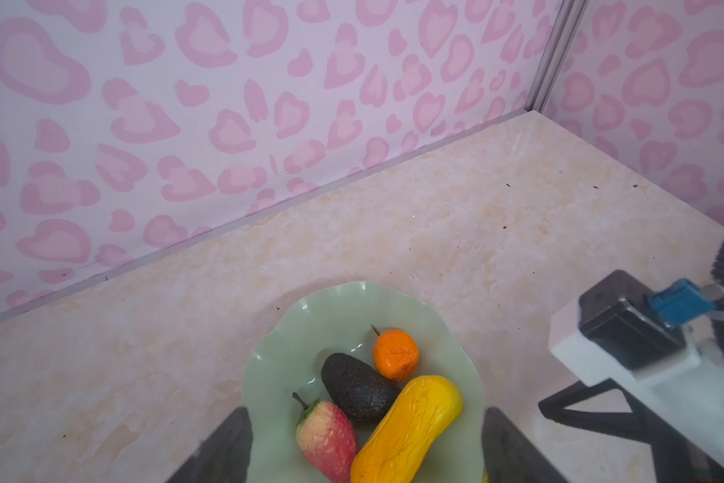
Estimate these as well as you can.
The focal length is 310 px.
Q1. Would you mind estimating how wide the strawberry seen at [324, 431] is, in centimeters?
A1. I'd put it at 5.3 centimeters.

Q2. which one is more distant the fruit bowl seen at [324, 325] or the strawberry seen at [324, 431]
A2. the fruit bowl

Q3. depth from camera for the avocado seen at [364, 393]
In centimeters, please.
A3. Roughly 30.3 centimeters.

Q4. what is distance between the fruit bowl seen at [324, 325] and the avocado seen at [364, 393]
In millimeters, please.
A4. It comes to 88 millimeters.

